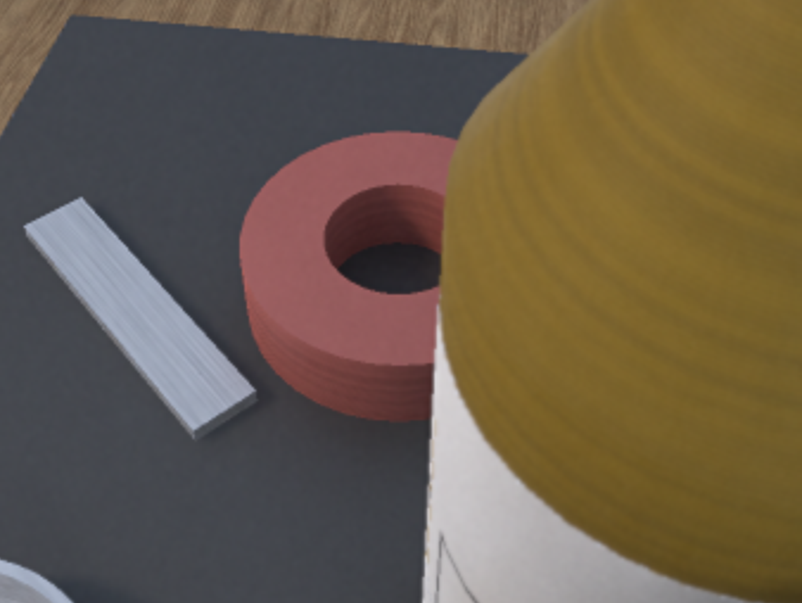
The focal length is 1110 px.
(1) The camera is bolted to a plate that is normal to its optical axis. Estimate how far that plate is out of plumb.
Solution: 50°
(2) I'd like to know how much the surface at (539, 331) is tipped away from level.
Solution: 58°
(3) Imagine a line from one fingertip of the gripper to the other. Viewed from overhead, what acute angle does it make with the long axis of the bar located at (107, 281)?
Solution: 49°
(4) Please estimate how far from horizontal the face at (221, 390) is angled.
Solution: 0°
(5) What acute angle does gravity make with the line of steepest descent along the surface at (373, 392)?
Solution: 0°
